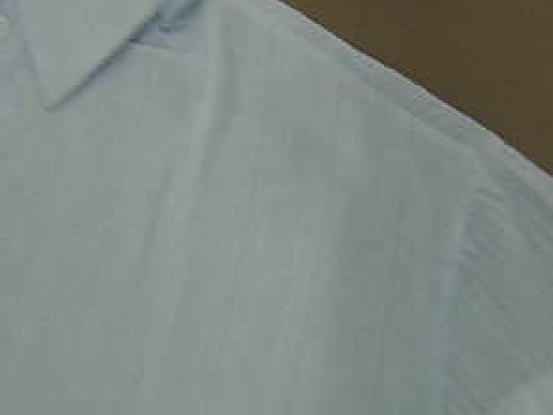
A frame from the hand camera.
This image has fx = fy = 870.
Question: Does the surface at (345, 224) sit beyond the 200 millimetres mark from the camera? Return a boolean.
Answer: true

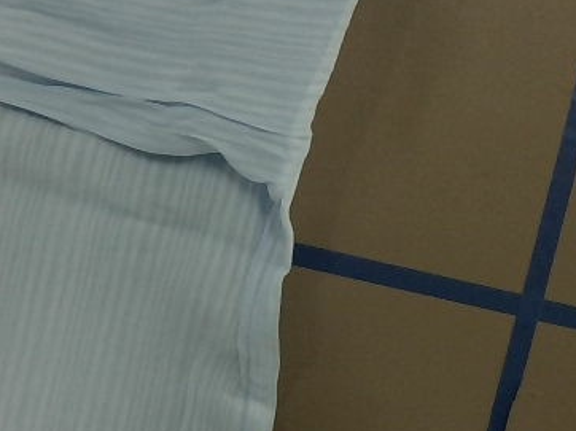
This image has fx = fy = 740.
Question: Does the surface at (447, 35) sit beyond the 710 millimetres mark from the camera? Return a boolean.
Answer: false

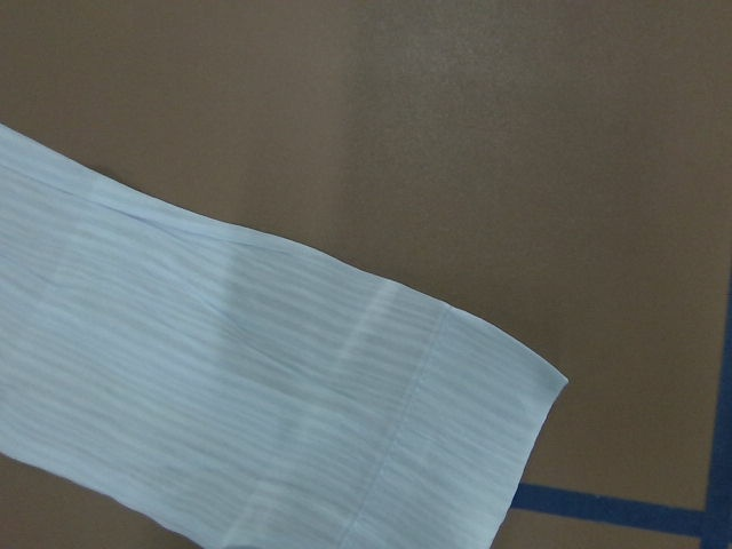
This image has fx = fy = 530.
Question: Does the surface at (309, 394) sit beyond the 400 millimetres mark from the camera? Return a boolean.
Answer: false

